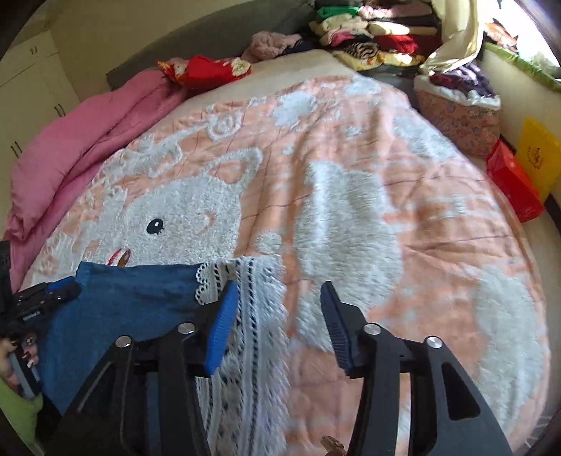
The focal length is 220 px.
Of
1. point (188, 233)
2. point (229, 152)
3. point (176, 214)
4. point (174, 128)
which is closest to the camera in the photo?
point (188, 233)

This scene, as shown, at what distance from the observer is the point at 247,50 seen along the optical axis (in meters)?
1.227

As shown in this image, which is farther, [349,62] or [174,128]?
[349,62]

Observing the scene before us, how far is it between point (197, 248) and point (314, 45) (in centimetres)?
163.5

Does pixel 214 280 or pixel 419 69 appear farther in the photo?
pixel 419 69

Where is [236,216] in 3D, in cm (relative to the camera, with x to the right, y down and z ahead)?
(-4.3, -1.1, 21.6)

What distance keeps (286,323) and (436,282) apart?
0.372 feet

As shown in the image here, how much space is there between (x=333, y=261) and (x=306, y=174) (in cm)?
9.9

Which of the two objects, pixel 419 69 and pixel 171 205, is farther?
pixel 419 69

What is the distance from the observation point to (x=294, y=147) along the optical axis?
0.277 m

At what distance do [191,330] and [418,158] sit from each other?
0.258 m

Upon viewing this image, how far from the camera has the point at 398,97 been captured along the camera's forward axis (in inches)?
14.91

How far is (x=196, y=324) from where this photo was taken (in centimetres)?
7.6

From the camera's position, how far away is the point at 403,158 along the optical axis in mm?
206

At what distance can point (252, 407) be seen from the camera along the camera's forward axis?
0.095 metres

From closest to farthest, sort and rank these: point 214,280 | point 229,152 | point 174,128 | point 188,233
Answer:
1. point 214,280
2. point 188,233
3. point 229,152
4. point 174,128

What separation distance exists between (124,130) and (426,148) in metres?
0.929

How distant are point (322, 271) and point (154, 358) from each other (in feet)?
0.404

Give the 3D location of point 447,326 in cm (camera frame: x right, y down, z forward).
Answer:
(11.4, 6.7, 10.6)

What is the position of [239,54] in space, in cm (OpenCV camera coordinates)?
(-33.0, -142.7, 135.7)

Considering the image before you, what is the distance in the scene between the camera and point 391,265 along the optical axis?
146mm

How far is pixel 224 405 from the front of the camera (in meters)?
0.099

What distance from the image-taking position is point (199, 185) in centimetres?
28.0
